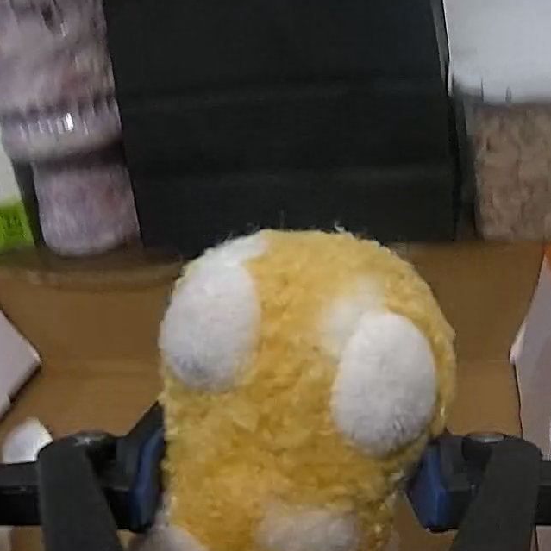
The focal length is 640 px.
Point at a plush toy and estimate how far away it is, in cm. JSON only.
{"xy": [309, 355], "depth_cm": 9.4}
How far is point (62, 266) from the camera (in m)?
0.55
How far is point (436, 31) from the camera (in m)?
0.40
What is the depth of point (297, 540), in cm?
9.2
